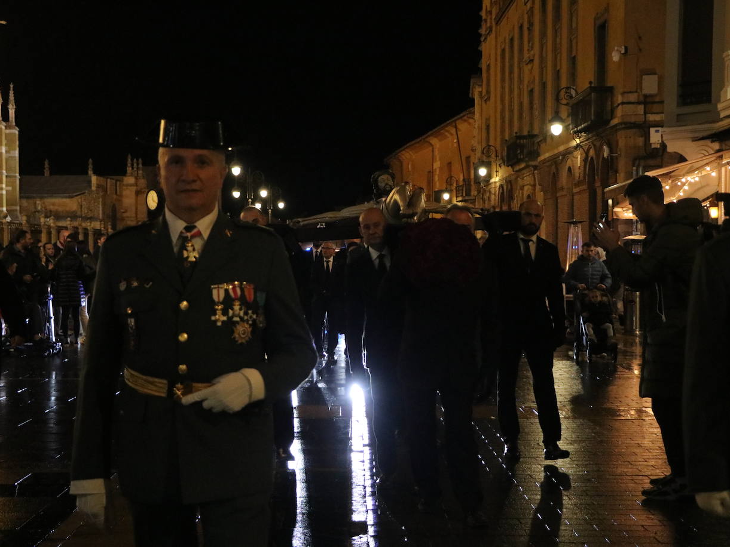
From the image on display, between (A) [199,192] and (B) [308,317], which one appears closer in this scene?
(A) [199,192]

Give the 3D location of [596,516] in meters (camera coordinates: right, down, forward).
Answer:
(1.39, 1.46, 6.31)

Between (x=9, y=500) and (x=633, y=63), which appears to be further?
(x=633, y=63)

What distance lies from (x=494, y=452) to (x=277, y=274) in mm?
5326

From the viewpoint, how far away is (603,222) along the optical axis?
727 cm

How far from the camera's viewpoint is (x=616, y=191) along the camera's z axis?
2167cm

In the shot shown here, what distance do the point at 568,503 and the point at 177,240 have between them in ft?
13.6

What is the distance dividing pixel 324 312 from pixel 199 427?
12.9 meters

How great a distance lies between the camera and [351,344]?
8.47m

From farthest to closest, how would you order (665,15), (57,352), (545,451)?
(665,15) > (57,352) > (545,451)

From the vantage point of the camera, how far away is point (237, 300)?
3.26m

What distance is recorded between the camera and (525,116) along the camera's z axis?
131 ft

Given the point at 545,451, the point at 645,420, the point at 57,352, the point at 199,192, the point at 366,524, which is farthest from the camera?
the point at 57,352

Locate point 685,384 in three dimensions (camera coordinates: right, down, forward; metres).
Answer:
(0.96, 0.33, 3.14)

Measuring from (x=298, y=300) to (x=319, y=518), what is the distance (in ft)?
10.1

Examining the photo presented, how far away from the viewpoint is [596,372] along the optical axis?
561 inches

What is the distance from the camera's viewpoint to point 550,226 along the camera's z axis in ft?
118

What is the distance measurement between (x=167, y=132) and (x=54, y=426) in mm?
6962

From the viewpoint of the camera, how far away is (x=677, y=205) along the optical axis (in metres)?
6.62

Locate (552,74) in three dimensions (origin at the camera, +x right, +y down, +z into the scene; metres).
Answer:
(6.19, -6.60, 34.73)

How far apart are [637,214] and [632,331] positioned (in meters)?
15.1

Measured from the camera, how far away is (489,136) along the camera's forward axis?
49.0 metres

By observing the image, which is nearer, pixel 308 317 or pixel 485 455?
pixel 485 455
